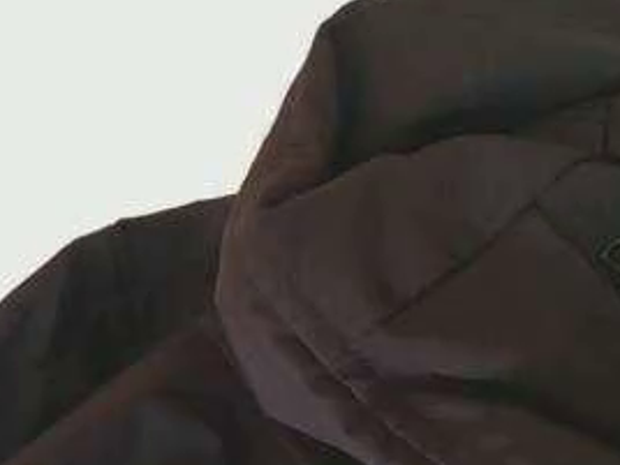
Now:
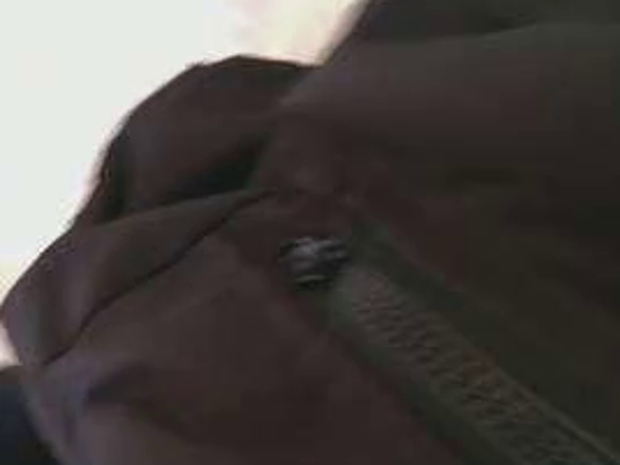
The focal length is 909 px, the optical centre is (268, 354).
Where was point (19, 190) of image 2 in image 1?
[147, 130]
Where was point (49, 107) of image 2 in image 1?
[166, 43]
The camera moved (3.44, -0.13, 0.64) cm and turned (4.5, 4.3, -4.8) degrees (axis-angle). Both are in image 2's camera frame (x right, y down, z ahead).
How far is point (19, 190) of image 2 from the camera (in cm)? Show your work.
Same point in image 1: (147, 130)
Lens distortion: small
With the camera's turn undone = (147, 130) rotated by (-4.5, -4.3, 4.8) degrees = (96, 190)
Shift in x = 96 - 19 = 77 px
Pixels from centre = 96 - 268 = -172 px
Depth = (focal length * move right - pixels from centre * move ahead) / shift = (909 * 3.44 - (-172) * 0.64) / 77 = (3126.96 - (-110.08)) / 77 = 3237.04 / 77 = 42.0 cm
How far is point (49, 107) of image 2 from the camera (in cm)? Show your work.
Same point in image 1: (166, 43)
Lens distortion: small
With the camera's turn undone = (166, 43) rotated by (-4.5, -4.3, 4.8) degrees = (123, 108)
Shift in x = 123 - 49 = 74 px
Pixels from centre = 123 - 268 = -145 px
Depth = (focal length * move right - pixels from centre * move ahead) / shift = (909 * 3.44 - (-145) * 0.64) / 74 = (3126.96 - (-92.8)) / 74 = 3219.76 / 74 = 43.5 cm
